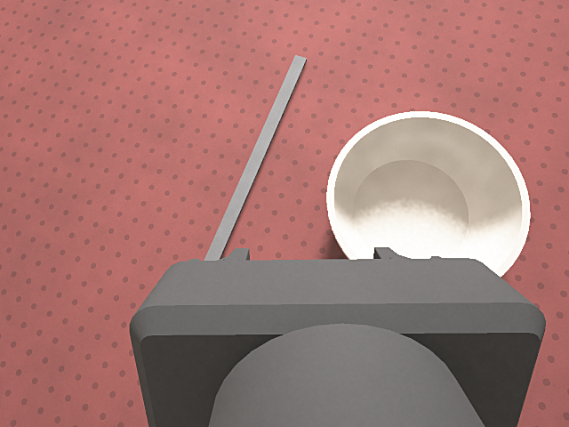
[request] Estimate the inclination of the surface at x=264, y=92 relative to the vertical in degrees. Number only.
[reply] 90
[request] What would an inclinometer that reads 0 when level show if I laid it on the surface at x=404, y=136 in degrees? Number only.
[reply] 62
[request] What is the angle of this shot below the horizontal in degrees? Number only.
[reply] 75
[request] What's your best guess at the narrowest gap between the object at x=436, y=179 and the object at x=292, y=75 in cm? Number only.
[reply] 5.7
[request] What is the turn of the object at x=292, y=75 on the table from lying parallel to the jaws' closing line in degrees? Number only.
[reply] 68
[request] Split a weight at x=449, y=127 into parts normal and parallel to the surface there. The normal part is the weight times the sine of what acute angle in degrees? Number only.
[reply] 6
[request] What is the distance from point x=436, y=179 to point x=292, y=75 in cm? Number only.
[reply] 13.3
